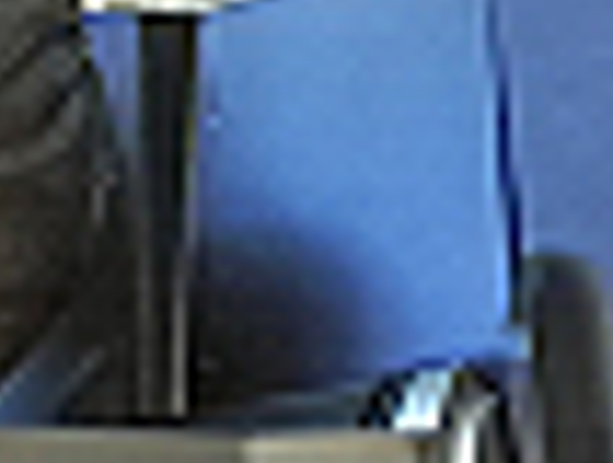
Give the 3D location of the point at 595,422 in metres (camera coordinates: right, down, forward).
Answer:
(0.111, 0.074, 0.390)

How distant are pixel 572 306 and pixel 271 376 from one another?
0.15 meters

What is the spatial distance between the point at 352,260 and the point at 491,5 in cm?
13.1

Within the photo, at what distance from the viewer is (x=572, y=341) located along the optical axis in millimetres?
406

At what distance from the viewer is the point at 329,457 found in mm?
289

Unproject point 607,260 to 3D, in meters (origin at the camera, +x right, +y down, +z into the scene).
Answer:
(0.121, 0.011, 0.412)

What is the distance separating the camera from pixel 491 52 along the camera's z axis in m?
0.47

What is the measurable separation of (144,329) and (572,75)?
232mm

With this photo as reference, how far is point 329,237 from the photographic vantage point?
0.50 metres

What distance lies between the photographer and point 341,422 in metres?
0.35

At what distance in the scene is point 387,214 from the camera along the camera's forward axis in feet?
1.60

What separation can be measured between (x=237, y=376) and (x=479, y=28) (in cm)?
19.6

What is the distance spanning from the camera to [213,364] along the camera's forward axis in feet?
1.69

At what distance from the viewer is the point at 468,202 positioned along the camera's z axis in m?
0.46

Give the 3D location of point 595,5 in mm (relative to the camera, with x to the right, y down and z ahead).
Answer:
(125, -98, 451)

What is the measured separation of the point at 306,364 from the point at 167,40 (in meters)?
0.19

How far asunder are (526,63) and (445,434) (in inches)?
7.65

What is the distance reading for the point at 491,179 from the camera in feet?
1.50
